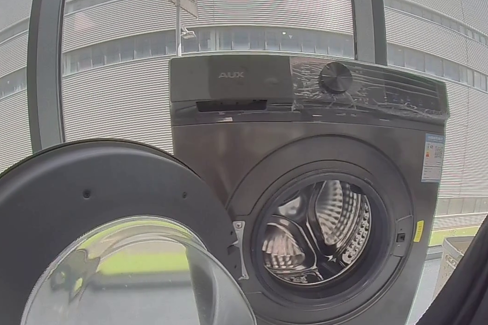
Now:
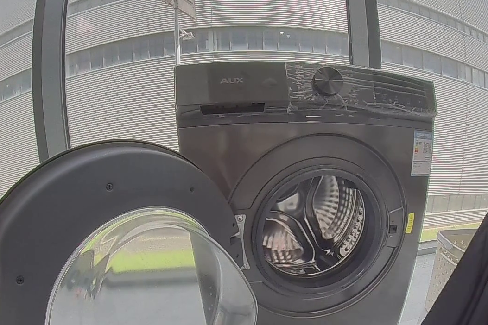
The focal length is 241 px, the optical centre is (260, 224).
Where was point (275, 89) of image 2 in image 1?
[277, 86]
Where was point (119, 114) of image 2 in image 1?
[117, 113]
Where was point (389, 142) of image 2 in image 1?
[399, 145]
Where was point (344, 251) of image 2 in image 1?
[347, 258]
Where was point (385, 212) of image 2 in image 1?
[393, 220]
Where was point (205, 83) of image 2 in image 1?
[204, 78]
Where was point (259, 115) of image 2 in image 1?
[261, 114]
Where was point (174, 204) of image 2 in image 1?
[164, 212]
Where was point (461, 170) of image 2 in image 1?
[462, 175]
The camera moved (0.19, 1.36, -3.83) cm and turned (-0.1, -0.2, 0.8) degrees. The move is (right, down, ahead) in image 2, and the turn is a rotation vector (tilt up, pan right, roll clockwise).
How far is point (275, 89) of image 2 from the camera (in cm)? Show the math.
In image 1: (277, 86)
Lens distortion: too large to triangulate
Estimated depth ≈ 41.6 cm
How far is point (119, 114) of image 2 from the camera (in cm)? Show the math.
In image 1: (117, 113)
Lens distortion: too large to triangulate
Estimated depth ≈ 94.0 cm
